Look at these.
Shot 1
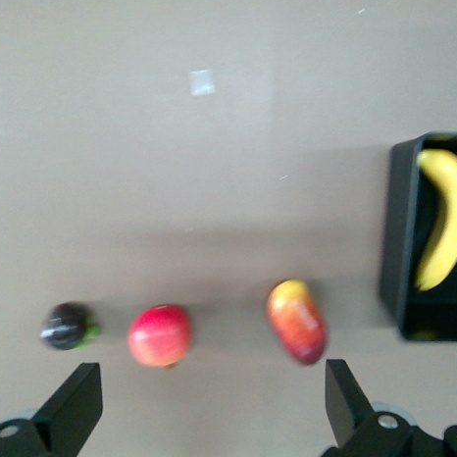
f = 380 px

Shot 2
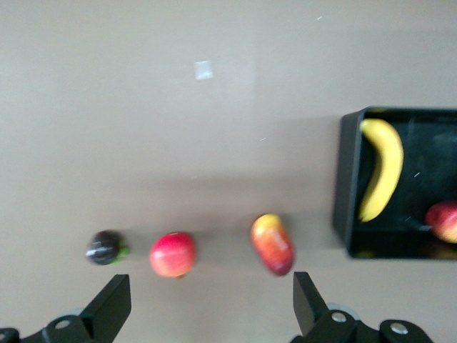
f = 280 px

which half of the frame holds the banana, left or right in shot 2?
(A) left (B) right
B

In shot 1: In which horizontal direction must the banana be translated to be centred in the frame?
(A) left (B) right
A

